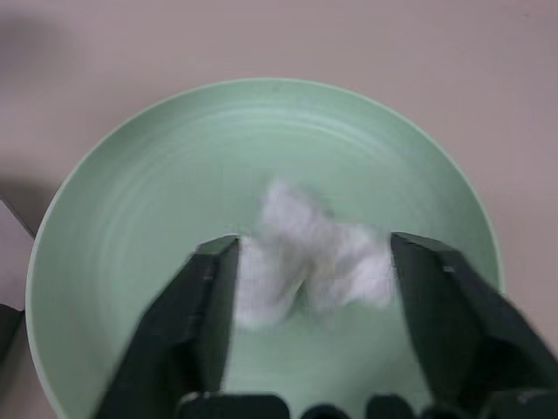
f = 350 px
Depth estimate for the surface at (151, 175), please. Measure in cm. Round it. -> 18 centimetres
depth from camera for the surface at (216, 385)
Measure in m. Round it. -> 0.07 metres
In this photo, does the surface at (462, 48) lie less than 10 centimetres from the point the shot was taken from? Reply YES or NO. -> NO
